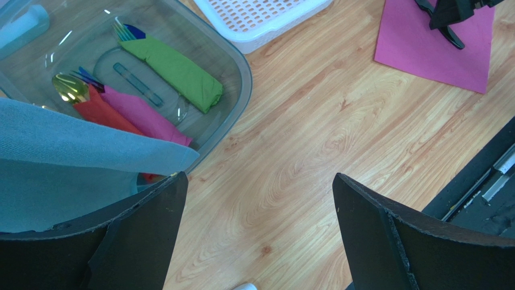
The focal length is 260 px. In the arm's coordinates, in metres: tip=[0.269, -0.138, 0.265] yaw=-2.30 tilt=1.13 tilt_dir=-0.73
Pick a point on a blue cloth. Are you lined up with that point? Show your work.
Blue cloth: pixel (74, 161)
Going straight down, the gripper lands at: (260, 202)
Error right in the image ≈ -0.108 m
Error up in the image ≈ 0.010 m
Image right, in the arm's axes = (cos(yaw), sin(yaw)) = (cos(-2.30), sin(-2.30)) = (-0.666, -0.746)
Image up, in the arm's axes = (-sin(yaw), cos(yaw)) = (0.746, -0.666)
Move = error right × image right + error up × image up = -0.108 × (-0.666, -0.746) + 0.010 × (0.746, -0.666) = (0.079, 0.074) m
New position = tip + move = (0.269, -0.138) + (0.079, 0.074) = (0.348, -0.064) m
Length of the move = √(0.079² + 0.074²) = 0.108 m
Lined up (within 0.02 m)? 0.108 ≥ 0.02, so no
